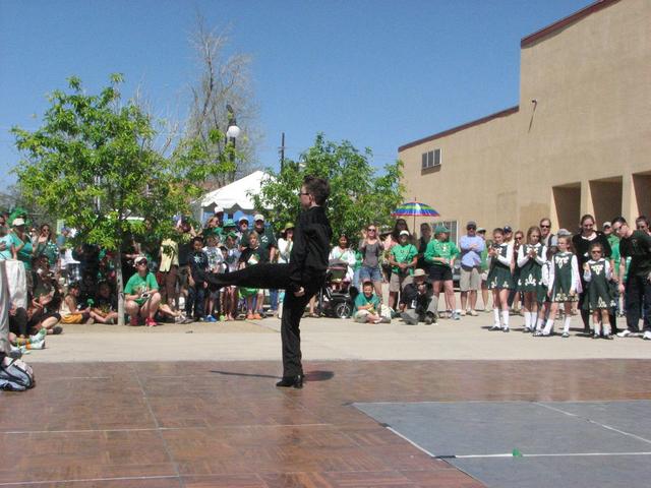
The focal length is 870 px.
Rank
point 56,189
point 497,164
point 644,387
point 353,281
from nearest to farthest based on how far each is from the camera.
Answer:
point 644,387
point 56,189
point 353,281
point 497,164

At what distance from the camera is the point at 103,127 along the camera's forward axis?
1409cm

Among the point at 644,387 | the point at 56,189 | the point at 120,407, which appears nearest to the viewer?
the point at 120,407

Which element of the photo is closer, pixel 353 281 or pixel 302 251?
pixel 302 251

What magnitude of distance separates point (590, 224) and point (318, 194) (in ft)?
24.3

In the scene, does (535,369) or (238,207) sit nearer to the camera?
(535,369)

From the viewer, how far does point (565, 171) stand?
27453mm

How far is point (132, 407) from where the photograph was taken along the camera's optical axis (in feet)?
23.3

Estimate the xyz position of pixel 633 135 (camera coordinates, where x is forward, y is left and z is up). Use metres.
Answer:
(24.08, -8.53, 3.00)

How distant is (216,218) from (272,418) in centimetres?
1060

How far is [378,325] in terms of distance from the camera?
15227mm

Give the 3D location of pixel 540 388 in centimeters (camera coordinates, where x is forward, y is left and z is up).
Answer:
(846, -210, -141)

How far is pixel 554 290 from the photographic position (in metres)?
13.7

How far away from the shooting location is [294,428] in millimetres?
6410

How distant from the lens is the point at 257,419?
672cm

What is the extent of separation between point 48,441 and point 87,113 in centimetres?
905

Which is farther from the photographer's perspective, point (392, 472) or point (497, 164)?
point (497, 164)

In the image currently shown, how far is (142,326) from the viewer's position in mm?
14617

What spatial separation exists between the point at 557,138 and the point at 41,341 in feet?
68.0

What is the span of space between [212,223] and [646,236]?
7.94m

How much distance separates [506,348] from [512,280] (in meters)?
2.77

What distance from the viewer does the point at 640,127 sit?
23.8 meters

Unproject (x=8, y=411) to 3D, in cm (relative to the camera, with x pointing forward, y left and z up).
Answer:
(683, 249, -132)
